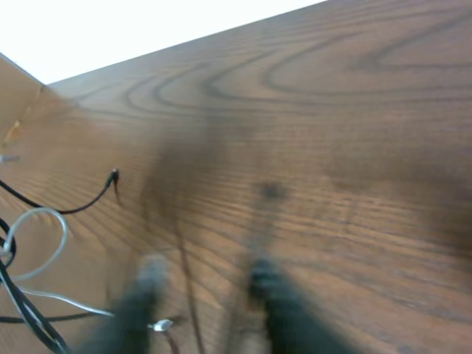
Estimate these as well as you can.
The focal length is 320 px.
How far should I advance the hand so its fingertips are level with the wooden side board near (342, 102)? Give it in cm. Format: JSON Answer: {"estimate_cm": 21.2}
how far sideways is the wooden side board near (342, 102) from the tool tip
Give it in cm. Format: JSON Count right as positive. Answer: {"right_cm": 12.5}
